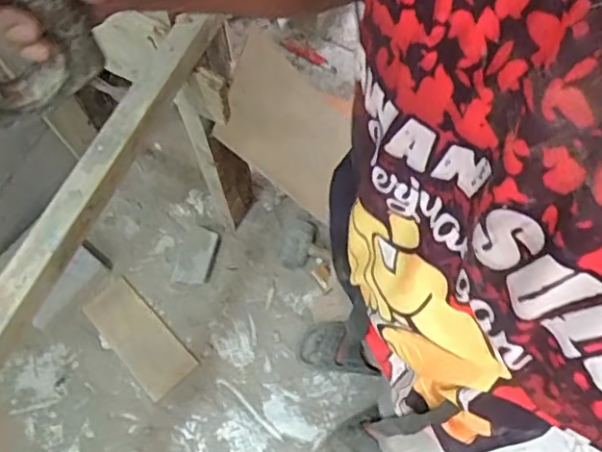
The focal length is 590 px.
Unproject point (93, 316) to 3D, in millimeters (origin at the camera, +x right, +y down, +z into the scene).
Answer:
(-473, 207, 1350)

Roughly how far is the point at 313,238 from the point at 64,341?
60.4 cm

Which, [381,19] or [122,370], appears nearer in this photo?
[381,19]

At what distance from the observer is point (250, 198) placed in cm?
140.4

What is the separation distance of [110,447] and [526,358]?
1.187 m

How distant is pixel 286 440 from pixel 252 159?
626 millimetres

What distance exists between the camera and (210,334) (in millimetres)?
1336

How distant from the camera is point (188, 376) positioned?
130.5cm

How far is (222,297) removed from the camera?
1368 mm

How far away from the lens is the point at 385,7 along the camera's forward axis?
11.29 inches

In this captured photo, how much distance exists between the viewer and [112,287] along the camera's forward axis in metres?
1.377

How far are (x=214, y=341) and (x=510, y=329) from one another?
1.119 m

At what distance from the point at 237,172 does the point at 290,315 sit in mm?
367

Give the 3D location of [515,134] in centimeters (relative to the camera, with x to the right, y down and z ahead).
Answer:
(8.3, -3.6, 23.0)

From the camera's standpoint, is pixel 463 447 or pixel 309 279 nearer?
pixel 463 447

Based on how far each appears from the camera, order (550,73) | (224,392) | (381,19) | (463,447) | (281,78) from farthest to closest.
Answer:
(224,392) > (281,78) > (463,447) > (381,19) > (550,73)

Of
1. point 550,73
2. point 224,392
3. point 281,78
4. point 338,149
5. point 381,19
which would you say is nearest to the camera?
point 550,73

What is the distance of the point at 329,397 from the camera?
130.0cm

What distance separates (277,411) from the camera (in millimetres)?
1293

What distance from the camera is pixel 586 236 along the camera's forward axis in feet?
0.704

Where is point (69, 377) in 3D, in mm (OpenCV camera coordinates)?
(-510, 334, 1305)

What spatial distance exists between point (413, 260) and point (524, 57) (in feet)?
0.561

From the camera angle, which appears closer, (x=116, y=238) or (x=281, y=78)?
(x=281, y=78)
